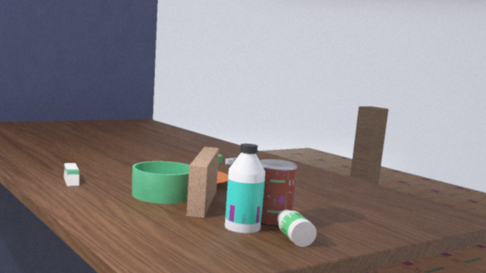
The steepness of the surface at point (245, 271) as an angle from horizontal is 0 deg.
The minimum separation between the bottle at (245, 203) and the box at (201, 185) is 1.9 inches.
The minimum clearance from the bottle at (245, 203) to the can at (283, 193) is 0.3 inches.
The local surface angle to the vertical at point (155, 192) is 1 deg.
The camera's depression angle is 8 deg.
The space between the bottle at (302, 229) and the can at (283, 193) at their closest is 0.6 inches.
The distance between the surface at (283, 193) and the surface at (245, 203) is 3.3 inches.
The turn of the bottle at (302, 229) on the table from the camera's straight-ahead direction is 16 deg.
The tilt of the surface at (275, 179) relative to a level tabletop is 90 deg.
